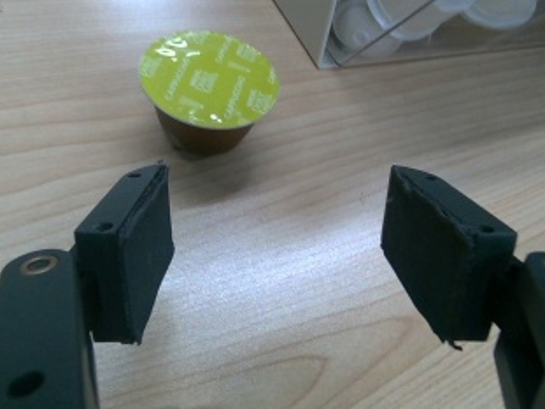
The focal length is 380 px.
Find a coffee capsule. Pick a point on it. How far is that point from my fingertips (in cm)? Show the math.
Where the fingertips would meet: at (271, 182), depth ≈ 10.8 cm
Coffee capsule: at (211, 85), depth ≈ 14.1 cm
Forward = object depth - fingertip depth = 14.1 - 10.8 = 3.3 cm
Right of the fingertips ≈ -2.1 cm
Down from the fingertips ≈ -3.7 cm
Straight-line distance = √(forward² + right² + down²) = √(3.3² + (-2.1)² + (-3.7)²) = 5.4 cm
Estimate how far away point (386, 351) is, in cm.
13.9
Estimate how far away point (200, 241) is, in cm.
14.7
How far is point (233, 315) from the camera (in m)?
0.135
